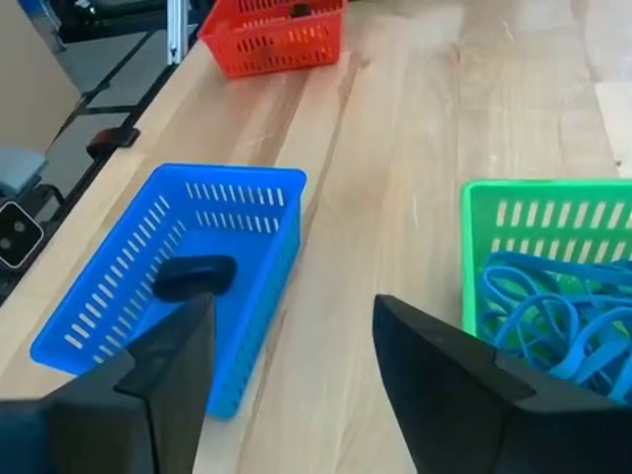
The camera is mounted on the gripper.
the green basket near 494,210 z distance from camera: 221 mm
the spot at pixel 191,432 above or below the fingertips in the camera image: below
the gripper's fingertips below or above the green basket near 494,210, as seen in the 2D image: below
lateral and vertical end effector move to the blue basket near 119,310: 98 mm left, then 84 mm down
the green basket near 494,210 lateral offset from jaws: 114 mm right
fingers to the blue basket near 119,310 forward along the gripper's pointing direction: 141 mm
